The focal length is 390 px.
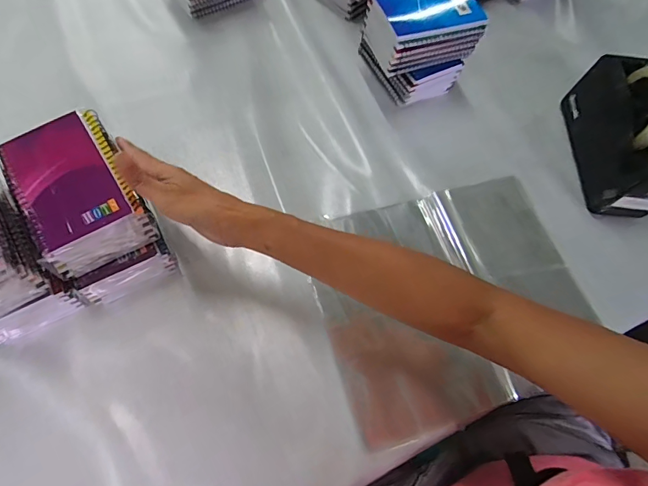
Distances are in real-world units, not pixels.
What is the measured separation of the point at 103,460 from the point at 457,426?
355mm

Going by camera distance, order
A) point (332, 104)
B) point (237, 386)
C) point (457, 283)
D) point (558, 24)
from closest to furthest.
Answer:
point (457, 283) → point (237, 386) → point (332, 104) → point (558, 24)

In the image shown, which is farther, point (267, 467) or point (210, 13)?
point (210, 13)

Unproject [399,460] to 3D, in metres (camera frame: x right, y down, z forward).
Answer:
(0.076, 0.219, 0.400)

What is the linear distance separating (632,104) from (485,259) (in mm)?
277

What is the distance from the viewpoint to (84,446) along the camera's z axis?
36.9 cm

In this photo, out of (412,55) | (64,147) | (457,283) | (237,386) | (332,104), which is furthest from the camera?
(332,104)

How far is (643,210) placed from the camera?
20.94 inches

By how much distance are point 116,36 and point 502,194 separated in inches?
23.64

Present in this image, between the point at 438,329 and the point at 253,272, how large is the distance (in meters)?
0.22

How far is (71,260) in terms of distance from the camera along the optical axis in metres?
0.35

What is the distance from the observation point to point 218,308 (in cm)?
44.4

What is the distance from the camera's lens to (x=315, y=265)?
34.7cm

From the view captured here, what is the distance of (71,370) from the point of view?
393mm

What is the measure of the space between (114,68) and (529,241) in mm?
621

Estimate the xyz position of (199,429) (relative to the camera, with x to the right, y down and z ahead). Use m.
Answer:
(-0.129, 0.192, 0.403)

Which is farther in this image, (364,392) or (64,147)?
(364,392)

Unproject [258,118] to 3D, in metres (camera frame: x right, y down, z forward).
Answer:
(-0.094, -0.176, 0.556)

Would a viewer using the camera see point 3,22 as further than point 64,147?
Yes

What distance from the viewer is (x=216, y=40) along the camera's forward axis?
1.983ft

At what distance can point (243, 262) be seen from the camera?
1.485 feet

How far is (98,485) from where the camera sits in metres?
0.36

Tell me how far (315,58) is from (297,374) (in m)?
0.45
